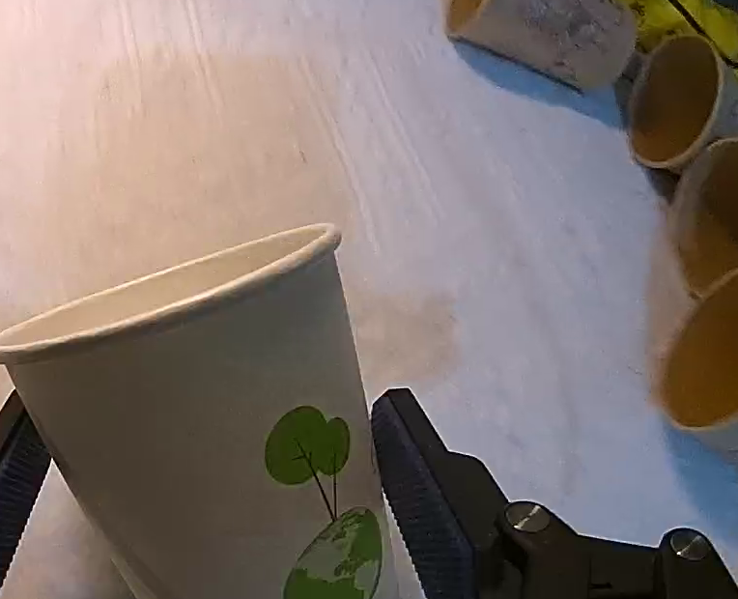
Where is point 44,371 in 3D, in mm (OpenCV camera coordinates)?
(-45, 11, 75)

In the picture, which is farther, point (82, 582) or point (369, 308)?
point (369, 308)

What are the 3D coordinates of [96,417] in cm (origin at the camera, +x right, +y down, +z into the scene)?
(-3.7, 1.7, 7.6)

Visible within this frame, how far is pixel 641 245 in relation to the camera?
10.19 inches

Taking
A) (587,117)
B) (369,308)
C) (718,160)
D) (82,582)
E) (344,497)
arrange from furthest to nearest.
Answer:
1. (587,117)
2. (718,160)
3. (369,308)
4. (82,582)
5. (344,497)

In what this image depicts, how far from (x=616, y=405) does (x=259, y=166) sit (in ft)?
0.53

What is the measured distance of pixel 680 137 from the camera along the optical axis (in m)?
0.27

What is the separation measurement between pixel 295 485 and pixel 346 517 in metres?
0.01

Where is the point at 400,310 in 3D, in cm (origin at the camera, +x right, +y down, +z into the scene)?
(1.1, 0.4, 19.9)

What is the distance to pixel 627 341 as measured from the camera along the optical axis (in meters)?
0.23

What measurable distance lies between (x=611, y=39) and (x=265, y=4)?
170mm

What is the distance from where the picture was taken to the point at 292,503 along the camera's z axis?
0.287 feet

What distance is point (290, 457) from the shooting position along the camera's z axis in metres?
0.09

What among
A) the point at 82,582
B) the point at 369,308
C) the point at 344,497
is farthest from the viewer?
the point at 369,308

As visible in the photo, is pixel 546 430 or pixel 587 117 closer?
pixel 546 430

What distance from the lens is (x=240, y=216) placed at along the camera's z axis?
193 millimetres

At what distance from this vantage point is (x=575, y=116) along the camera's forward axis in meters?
0.29

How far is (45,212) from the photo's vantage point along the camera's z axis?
0.17 metres

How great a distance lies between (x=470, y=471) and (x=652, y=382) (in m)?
0.17

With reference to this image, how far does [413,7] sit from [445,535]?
0.896ft

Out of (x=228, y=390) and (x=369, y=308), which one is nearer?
(x=228, y=390)

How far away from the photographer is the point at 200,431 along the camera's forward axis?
7.8cm
